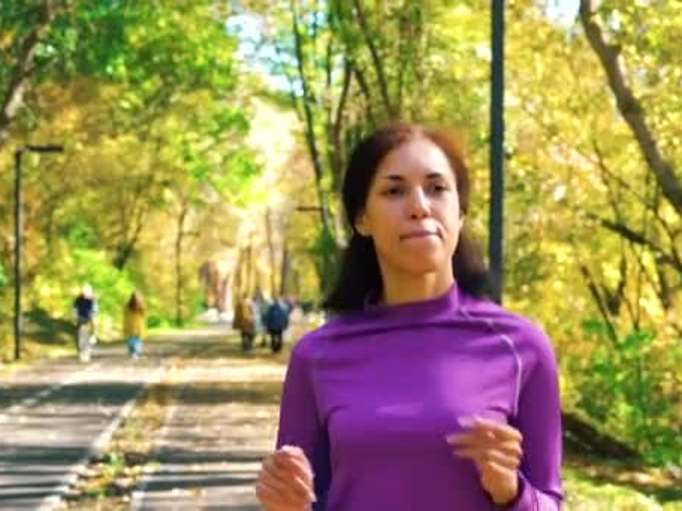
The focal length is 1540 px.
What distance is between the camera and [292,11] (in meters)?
34.0

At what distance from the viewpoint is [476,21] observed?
26.5 meters

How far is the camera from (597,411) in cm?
2133

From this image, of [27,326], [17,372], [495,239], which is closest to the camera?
[495,239]

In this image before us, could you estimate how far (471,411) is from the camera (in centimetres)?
249

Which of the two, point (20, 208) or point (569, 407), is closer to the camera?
point (569, 407)

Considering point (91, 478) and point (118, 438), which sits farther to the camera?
point (118, 438)

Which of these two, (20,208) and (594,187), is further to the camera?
(20,208)

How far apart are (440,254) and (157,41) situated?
3188cm

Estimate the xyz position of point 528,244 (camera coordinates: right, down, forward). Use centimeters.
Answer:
(337, -20, 2773)

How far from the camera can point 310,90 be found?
35.3m

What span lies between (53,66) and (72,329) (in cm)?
2720

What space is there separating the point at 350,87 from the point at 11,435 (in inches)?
671

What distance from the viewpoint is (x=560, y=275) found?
2825cm

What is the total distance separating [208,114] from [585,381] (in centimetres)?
3126

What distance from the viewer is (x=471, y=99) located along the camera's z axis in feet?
87.8

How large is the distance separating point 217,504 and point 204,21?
849 inches

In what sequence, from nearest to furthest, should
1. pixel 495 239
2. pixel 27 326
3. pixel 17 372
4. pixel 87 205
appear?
pixel 495 239
pixel 17 372
pixel 27 326
pixel 87 205

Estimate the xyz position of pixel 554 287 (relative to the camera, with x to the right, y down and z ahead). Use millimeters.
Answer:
(3906, 590, 28338)

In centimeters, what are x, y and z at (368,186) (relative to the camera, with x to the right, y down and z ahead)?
(5, -12, 274)

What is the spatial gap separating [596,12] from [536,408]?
504 inches

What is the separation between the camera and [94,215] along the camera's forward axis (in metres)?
67.1

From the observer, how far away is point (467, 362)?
2.57m
